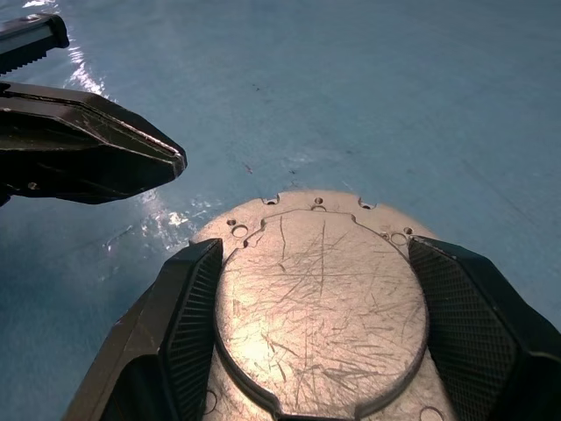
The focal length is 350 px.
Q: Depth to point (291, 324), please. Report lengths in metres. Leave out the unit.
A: 0.084
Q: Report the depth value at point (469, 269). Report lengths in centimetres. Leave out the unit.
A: 7.6
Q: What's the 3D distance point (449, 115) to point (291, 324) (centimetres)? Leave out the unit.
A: 20.1
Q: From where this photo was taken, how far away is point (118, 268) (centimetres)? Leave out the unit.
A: 15.9
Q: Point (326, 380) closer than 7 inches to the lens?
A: yes
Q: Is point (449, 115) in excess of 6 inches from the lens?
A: yes
